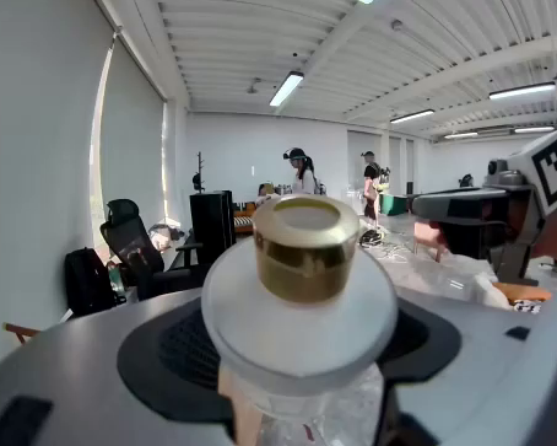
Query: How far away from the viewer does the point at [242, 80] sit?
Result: 273 centimetres.
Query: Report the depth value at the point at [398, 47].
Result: 149 centimetres.
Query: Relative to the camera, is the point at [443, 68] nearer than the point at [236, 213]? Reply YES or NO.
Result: YES.
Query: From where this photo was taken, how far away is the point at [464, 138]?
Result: 421 centimetres.
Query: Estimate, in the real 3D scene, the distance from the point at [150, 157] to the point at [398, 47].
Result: 378 centimetres.
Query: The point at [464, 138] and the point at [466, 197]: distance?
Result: 800 centimetres.
